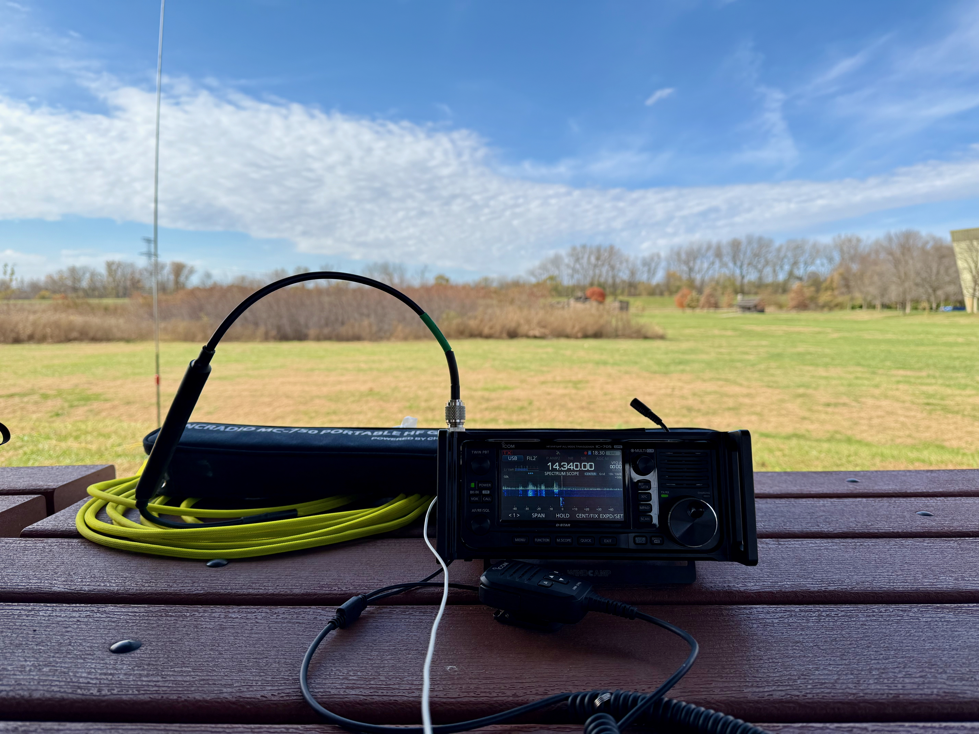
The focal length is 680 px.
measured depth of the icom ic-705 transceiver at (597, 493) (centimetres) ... 48.8
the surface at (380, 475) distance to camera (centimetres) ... 66.3
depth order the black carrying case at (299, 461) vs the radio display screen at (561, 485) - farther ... black carrying case
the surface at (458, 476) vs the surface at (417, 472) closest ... surface at (458, 476)
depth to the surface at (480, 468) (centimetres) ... 49.4
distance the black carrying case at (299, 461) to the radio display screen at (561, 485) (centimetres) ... 29.5
